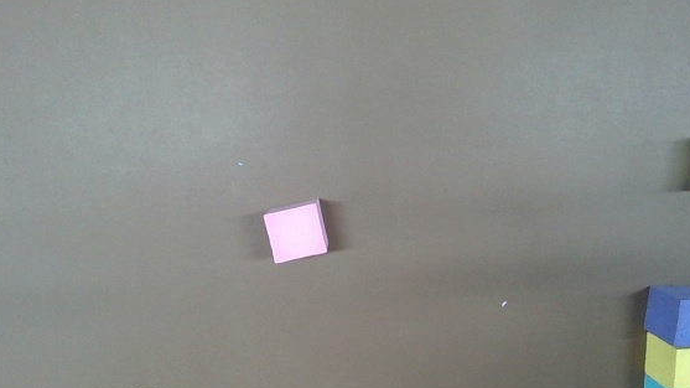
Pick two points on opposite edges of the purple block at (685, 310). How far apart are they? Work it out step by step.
Real span: about 7.5 cm
Edge pixels: (685, 286), (685, 346)
Span in the image = 346 - 286 = 60 px
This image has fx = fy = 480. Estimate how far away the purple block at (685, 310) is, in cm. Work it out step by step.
Distance from the camera = focal length * real span / span in the image = 480 * 7.5 / 60 = 60.0 cm
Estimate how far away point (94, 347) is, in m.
0.66
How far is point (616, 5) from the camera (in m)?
0.56
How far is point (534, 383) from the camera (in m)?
0.65
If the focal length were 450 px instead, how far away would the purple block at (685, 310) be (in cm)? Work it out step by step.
Distance from the camera = focal length * real span / span in the image = 450 * 7.5 / 60 = 56.2 cm
